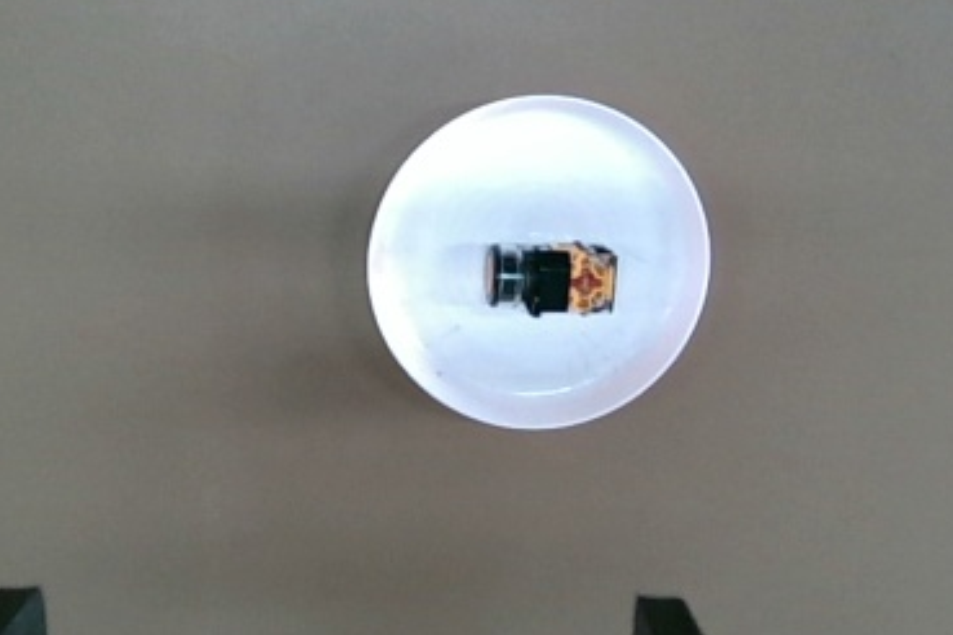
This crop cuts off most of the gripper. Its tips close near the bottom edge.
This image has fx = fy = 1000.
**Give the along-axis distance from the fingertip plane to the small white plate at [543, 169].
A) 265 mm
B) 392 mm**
B

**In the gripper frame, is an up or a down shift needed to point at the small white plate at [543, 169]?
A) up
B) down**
A

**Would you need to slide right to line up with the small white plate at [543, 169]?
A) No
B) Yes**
B

